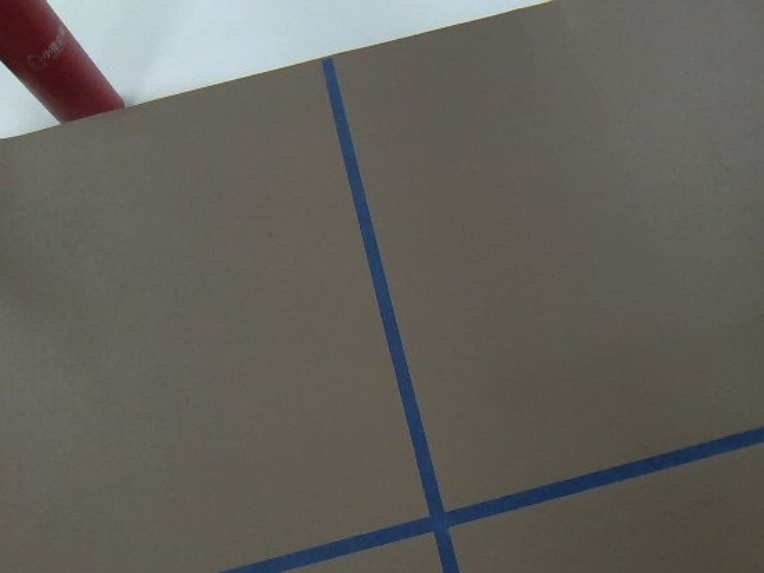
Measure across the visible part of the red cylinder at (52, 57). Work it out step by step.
Real span ~ 5.3 cm
Edge pixels: (22, 82), (75, 40)
Span in pixels = sqrt((75 - 22)**2 + (82 - 40)**2) = 68 px
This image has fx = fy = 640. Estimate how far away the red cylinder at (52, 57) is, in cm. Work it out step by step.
Distance = focal length * real span / span in pixels = 640 * 5.3 / 68 = 49.9 cm
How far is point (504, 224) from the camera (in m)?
0.490
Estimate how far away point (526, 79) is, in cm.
53.1
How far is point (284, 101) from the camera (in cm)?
53.6
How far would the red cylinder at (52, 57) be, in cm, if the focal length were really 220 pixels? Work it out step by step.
Distance = focal length * real span / span in pixels = 220 * 5.3 / 68 = 17.1 cm
